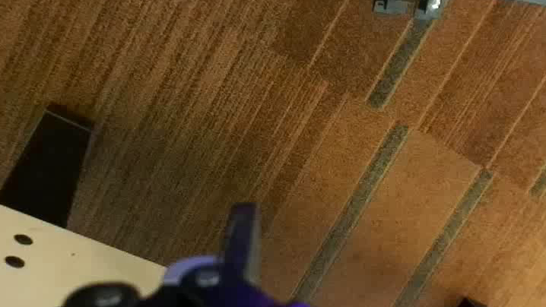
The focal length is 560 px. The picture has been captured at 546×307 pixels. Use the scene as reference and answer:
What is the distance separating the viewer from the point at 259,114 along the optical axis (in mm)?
1346

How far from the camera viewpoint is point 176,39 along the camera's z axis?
1249mm

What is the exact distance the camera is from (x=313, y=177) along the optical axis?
1.43 m

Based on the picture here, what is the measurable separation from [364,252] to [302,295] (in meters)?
0.21

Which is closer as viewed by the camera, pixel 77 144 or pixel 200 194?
pixel 77 144

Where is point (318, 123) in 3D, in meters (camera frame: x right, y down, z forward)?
(0.113, -0.075, 1.386)

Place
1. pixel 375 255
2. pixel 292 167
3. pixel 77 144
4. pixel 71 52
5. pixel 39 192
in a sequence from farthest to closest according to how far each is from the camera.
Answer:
pixel 375 255, pixel 292 167, pixel 71 52, pixel 77 144, pixel 39 192

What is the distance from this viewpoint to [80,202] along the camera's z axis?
1.33m

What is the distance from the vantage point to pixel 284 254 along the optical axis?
58.64 inches

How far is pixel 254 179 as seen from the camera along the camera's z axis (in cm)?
139.9

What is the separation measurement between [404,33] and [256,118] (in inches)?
16.51

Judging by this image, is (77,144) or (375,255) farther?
(375,255)

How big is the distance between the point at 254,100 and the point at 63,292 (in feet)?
2.58

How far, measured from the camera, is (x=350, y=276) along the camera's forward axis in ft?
5.11

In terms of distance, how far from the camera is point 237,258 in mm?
127

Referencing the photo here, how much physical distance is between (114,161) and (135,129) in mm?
91

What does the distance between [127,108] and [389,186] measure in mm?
703

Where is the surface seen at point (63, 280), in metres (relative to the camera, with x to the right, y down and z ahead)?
(-0.236, 0.144, 0.643)

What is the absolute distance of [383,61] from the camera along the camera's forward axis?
1370 millimetres

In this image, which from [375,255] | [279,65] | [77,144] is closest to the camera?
[77,144]

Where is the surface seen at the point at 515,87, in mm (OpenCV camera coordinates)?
(653, -179, 1474)

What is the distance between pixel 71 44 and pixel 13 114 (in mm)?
197

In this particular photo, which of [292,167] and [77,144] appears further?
[292,167]
